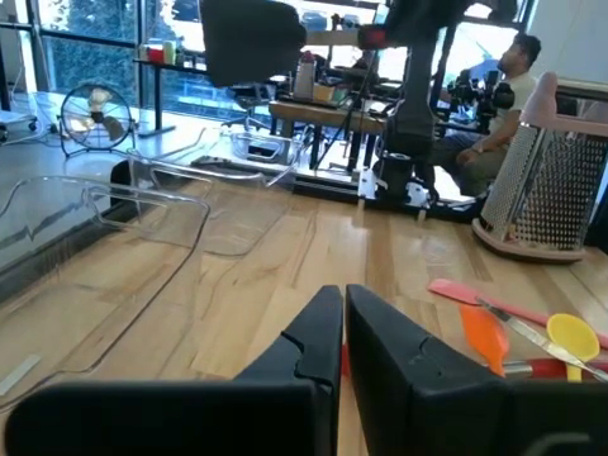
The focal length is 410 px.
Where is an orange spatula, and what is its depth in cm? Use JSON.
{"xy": [485, 336], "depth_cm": 36.3}
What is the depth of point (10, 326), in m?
0.338
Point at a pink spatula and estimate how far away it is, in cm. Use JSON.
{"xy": [454, 290], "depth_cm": 49.4}
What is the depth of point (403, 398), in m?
0.061
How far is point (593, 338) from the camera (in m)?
0.377
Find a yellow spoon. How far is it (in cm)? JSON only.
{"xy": [570, 331], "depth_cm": 38.5}
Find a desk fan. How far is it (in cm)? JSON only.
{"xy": [96, 122], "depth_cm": 387.6}
